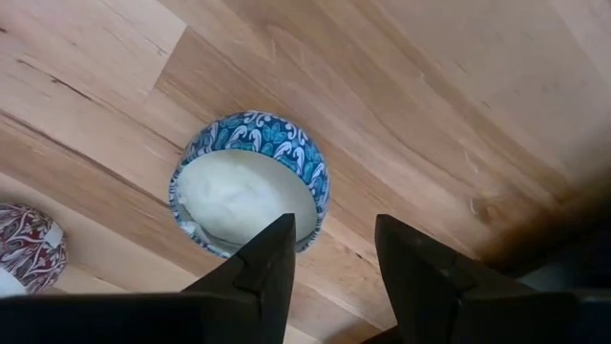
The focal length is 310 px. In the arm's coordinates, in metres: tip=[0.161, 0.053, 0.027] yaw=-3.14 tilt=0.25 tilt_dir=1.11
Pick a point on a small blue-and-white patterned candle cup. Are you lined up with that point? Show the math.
Small blue-and-white patterned candle cup: at (250, 182)
Where the gripper would land: (345, 152)
Offset right in the picture ≈ -0.037 m
Offset up in the picture ≈ 0.005 m (measured parallel to the ground, though from here the point appears below the landing spot)
Picture right, in the arm's axes = (cos(yaw), sin(yaw)) = (cos(-3.14), sin(-3.14)) = (-1.000, -0.002)
Picture up, in the arm's axes = (-sin(yaw), cos(yaw)) = (0.002, -1.000)
Move = offset right · picture right + offset up · picture up = -0.037 · (-1.000, -0.002) + 0.005 · (0.002, -1.000) = (0.037, -0.005) m
Target = tip + move = (0.161, 0.053) + (0.037, -0.005) = (0.198, 0.048) m
Distance to move = √(0.037² + (-0.005)²) = 0.037 m
Lined up (within 0.02 m)? 0.037 ≥ 0.02, so no
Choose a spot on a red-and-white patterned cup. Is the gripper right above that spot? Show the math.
Red-and-white patterned cup: at (27, 249)
Where the gripper would land: (345, 152)
Offset right in the picture ≈ -0.169 m
Offset up in the picture ≈ -0.052 m
Picture right, in the arm's axes = (cos(yaw), sin(yaw)) = (cos(-3.14), sin(-3.14)) = (-1.000, -0.002)
Picture up, in the arm's axes = (-sin(yaw), cos(yaw)) = (0.002, -1.000)
Move = offset right · picture right + offset up · picture up = -0.169 · (-1.000, -0.002) + (-0.052) · (0.002, -1.000) = (0.169, 0.052) m
Target = tip + move = (0.161, 0.053) + (0.169, 0.052) = (0.330, 0.105) m
Distance to move = √(0.169² + 0.052²) = 0.177 m
Lined up (within 0.02 m)? 0.177 ≥ 0.02, so no
